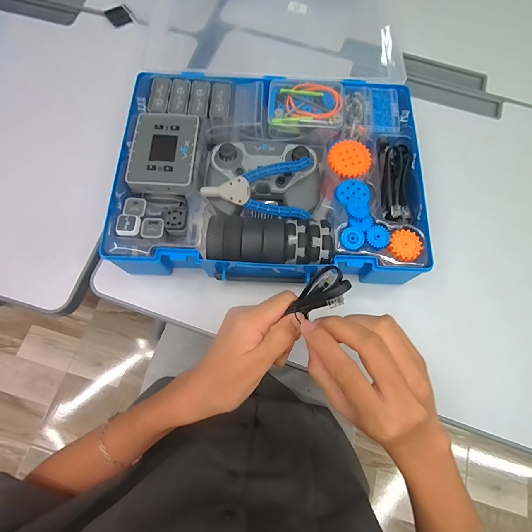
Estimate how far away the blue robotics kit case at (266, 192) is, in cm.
39.2
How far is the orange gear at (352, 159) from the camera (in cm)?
37.7
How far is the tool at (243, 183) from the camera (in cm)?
36.8
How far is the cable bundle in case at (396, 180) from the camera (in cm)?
37.7
